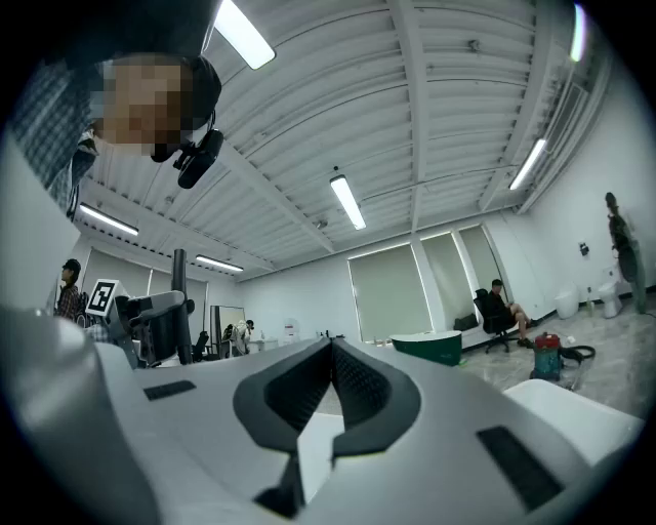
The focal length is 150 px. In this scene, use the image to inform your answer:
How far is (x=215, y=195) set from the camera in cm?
177.5

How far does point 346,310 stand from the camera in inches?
129.58

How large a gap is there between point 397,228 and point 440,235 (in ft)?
3.384

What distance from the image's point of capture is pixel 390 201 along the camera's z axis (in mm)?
2446

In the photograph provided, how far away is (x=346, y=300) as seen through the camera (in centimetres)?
335.4

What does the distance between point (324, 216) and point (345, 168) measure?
0.815 meters

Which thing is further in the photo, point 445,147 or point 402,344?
point 402,344

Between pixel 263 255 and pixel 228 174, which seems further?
pixel 263 255

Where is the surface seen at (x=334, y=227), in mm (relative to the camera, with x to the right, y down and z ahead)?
(58, -685, 2986)

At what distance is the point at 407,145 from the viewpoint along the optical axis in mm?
1494

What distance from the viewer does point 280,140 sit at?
134.1 cm

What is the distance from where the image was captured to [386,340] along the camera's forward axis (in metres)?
2.877

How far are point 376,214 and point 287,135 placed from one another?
199.4 centimetres

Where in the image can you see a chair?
[483, 307]

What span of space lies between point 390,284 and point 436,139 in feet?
8.882

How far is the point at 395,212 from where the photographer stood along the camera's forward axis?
2.741m

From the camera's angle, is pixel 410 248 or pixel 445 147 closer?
pixel 445 147

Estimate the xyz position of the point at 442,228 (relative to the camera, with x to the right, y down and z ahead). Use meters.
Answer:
(2.479, -0.755, 2.973)
